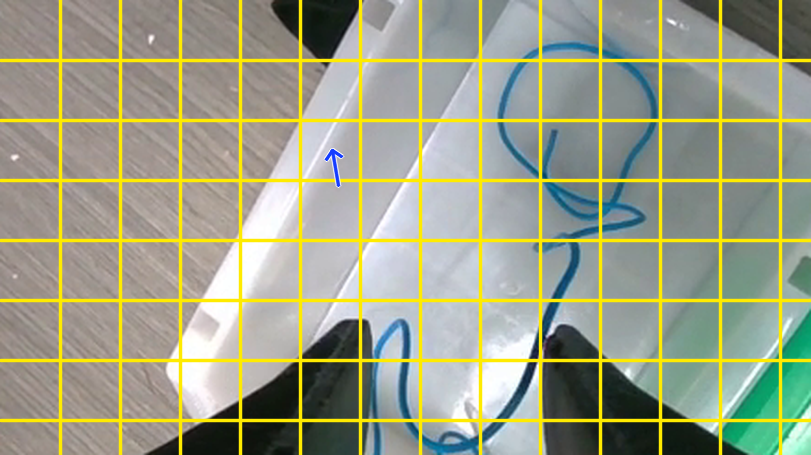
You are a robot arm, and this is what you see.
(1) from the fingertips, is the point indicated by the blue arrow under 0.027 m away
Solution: no
